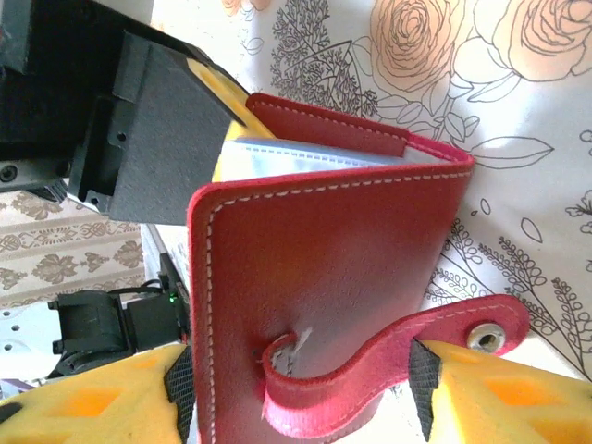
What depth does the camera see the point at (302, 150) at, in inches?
4.0 in.

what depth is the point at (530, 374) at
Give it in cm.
7.0 cm.

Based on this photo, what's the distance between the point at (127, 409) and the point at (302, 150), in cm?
7.2 cm.

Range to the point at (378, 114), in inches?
5.0 in.

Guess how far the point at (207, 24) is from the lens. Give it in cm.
24.8 cm.

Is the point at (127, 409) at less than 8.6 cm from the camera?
Yes.

